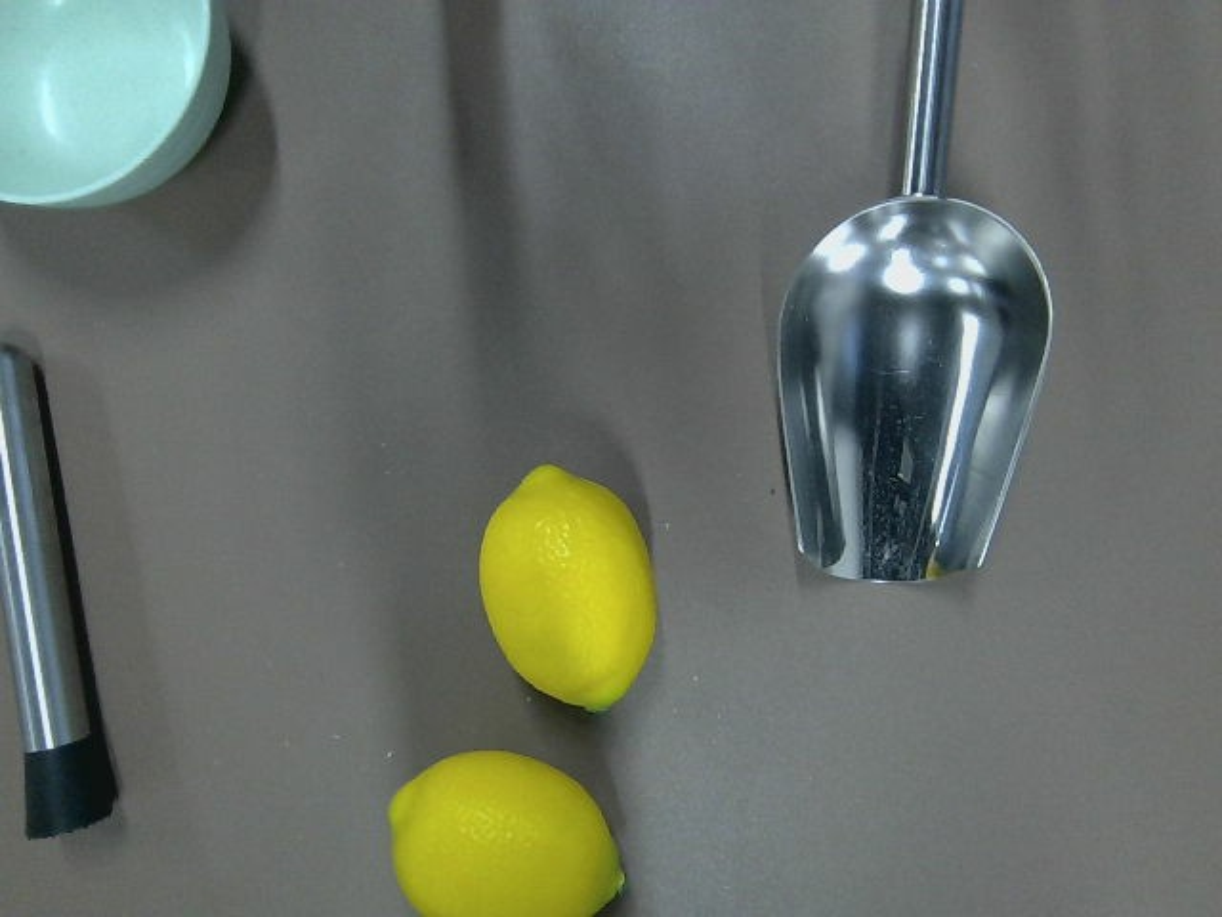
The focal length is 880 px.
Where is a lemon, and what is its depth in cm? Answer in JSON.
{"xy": [566, 577], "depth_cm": 30.9}
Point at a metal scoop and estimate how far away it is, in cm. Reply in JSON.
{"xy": [919, 310], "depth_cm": 31.8}
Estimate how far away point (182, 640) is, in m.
0.386
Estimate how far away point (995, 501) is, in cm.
33.6
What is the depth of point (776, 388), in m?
0.365
